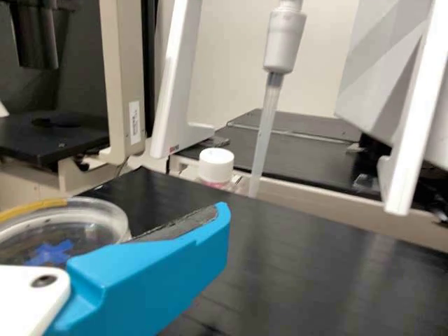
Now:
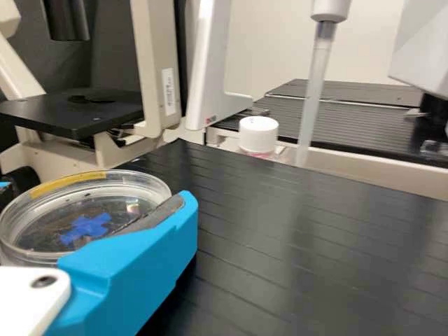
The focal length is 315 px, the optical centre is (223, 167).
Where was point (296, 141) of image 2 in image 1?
[250, 171]
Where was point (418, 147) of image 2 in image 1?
[352, 181]
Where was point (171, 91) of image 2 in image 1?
[136, 122]
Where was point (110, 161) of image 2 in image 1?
[72, 186]
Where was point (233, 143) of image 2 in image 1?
[193, 171]
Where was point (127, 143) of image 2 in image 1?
[91, 167]
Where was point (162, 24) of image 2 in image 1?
[130, 62]
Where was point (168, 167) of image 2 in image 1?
[131, 195]
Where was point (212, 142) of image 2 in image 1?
[174, 169]
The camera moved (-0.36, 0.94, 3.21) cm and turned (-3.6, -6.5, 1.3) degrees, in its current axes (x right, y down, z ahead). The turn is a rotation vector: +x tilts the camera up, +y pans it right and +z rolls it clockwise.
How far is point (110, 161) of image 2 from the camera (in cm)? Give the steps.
In image 1: (72, 186)
Lens distortion: small
Corrected for the turn = (72, 186) rotated by (3.6, 6.5, -1.3) degrees = (114, 169)
Disparity in y = 169 - 161 = 8 px, too small to triangulate
Estimated depth ≈ 42.1 cm
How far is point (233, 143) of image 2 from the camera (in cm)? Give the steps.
In image 1: (193, 171)
Lens distortion: small
Corrected for the turn = (193, 171) rotated by (3.6, 6.5, -1.3) degrees = (229, 151)
Disparity in y = 151 - 143 = 8 px, too small to triangulate
Estimated depth ≈ 41.2 cm
